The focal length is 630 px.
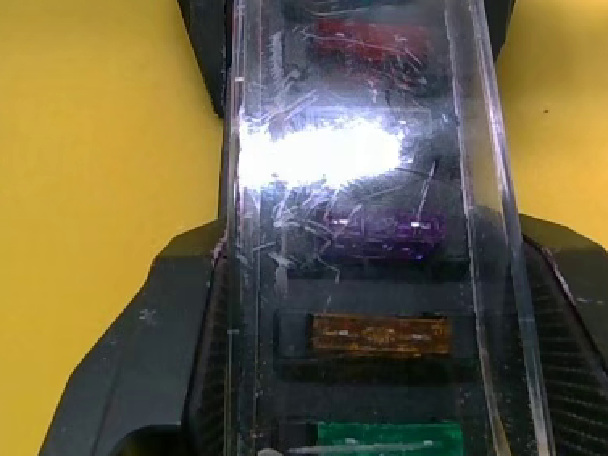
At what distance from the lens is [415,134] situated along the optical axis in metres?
0.098

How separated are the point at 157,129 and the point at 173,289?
56mm

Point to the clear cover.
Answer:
(370, 84)

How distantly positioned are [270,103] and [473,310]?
44 millimetres

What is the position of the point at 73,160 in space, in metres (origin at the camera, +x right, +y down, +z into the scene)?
(-0.045, -0.013, 0.122)

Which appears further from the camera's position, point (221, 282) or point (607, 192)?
point (607, 192)

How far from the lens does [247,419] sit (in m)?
0.083

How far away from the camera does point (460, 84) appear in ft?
0.333

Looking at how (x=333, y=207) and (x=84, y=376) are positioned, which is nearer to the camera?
(x=84, y=376)

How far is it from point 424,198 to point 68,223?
6.7 cm

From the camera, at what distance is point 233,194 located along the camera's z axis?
0.094 m

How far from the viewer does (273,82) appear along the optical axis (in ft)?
0.333

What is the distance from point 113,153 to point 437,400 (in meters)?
0.076

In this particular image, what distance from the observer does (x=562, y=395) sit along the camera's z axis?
0.073 meters

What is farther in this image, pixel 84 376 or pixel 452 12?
pixel 452 12

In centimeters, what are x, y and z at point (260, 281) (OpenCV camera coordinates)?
(-0.6, 0.7, 9.0)

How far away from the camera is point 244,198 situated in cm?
9.4

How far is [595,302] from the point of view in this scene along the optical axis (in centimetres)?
7.3
